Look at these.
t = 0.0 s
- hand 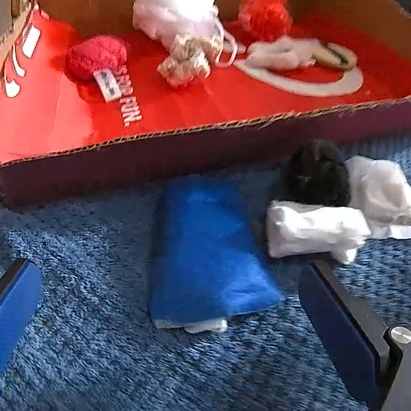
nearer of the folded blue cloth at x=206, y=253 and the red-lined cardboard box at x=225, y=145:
the folded blue cloth
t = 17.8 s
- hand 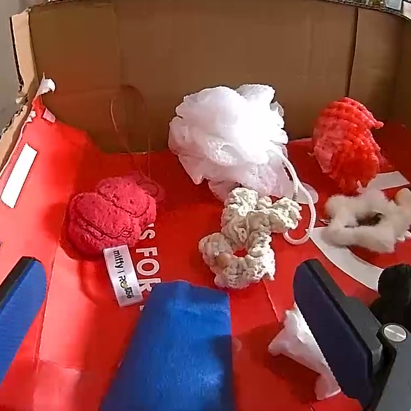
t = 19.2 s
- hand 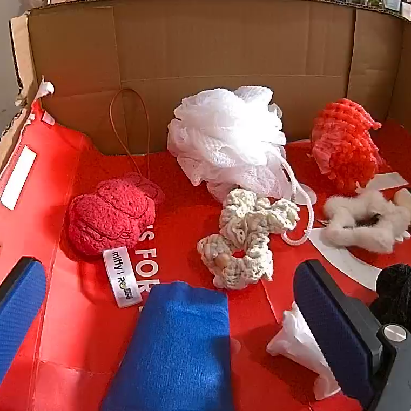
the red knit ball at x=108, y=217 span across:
0.06 metres
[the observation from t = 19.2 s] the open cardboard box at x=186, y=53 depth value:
0.25 metres
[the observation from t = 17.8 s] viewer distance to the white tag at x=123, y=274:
0.16 metres
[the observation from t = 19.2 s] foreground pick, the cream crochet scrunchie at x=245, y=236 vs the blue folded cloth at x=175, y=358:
the blue folded cloth
